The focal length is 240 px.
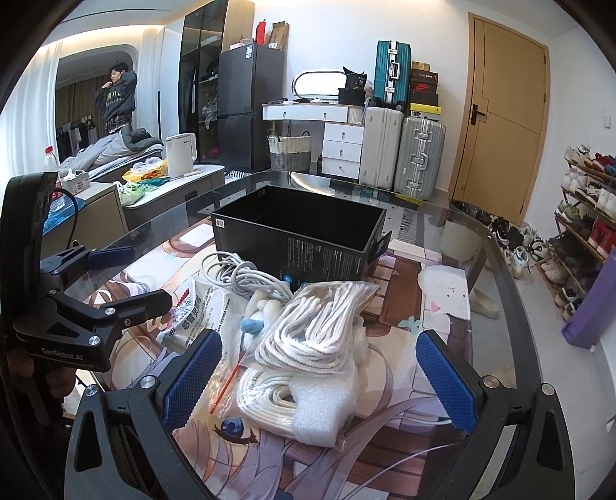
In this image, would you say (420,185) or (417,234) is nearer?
(417,234)

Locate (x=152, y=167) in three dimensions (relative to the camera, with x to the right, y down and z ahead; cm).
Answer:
(-91.8, -54.6, 97.7)

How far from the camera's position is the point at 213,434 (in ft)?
0.41

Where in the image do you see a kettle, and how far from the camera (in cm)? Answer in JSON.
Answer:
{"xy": [181, 154], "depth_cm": 92.9}

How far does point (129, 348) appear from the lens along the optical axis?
0.16m

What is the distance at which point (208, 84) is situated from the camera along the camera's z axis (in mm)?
1891

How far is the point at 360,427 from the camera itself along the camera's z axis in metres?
0.14

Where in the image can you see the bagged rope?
(320,331)

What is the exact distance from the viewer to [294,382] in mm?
127

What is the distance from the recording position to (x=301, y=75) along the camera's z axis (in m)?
1.82

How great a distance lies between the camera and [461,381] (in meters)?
0.07

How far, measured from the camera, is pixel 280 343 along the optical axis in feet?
0.42

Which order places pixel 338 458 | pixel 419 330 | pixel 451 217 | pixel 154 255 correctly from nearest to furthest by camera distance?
pixel 338 458
pixel 419 330
pixel 154 255
pixel 451 217

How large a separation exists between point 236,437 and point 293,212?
0.28 meters

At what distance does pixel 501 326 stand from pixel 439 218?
1.171 ft

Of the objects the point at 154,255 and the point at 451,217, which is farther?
the point at 451,217

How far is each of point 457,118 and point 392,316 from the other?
228.4 cm

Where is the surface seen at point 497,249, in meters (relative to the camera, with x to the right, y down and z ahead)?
(0.383, -0.039, 0.402)

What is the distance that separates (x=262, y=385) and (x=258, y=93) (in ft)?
8.09
